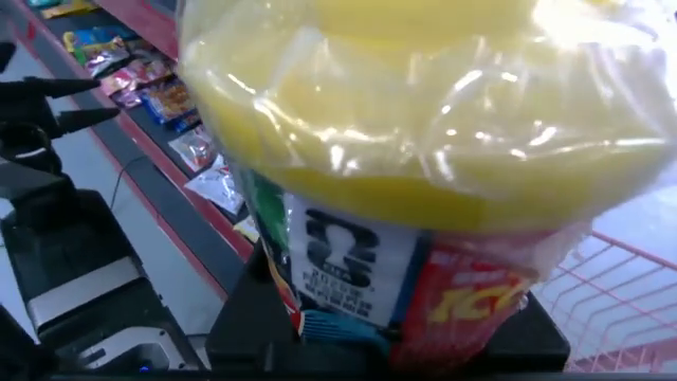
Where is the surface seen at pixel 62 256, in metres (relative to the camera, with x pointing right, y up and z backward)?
(-0.409, -0.099, -0.509)

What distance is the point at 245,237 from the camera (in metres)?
0.65

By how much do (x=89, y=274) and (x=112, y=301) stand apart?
0.184 ft

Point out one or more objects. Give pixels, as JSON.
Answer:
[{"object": "chip can", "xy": [424, 159]}]

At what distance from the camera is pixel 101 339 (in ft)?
1.51

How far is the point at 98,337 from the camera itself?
462 millimetres

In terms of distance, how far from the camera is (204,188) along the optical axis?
709 millimetres

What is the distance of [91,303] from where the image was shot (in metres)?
0.48

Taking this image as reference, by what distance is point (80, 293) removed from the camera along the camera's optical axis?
485mm

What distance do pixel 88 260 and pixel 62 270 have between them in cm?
3.2

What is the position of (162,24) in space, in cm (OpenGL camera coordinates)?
(-20.5, 19.2, -39.9)

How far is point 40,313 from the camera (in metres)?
0.46

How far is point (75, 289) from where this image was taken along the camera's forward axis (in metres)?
0.49
